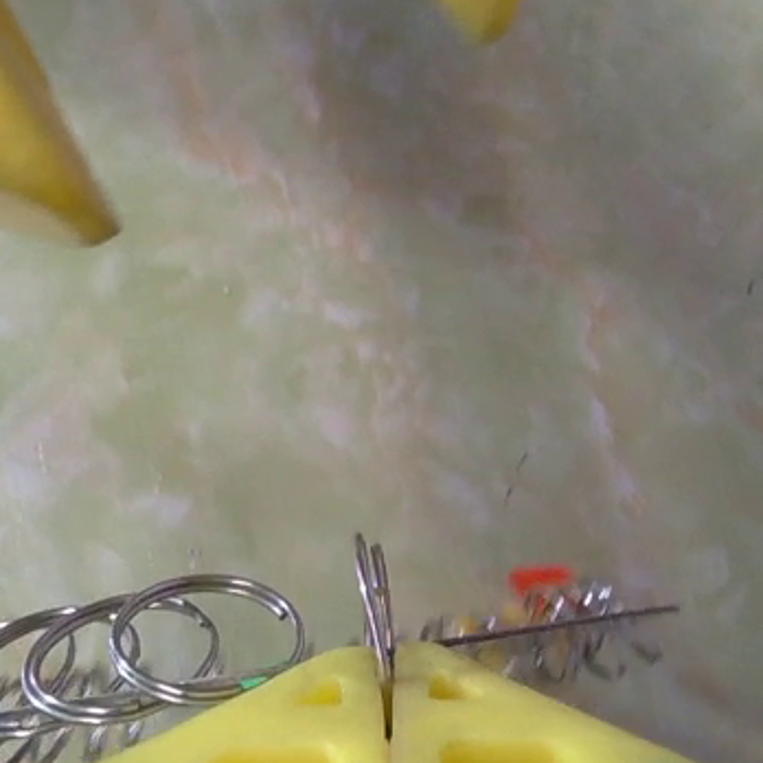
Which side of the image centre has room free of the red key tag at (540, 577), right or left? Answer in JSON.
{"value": "left"}
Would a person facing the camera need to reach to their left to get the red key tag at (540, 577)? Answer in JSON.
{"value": "yes"}
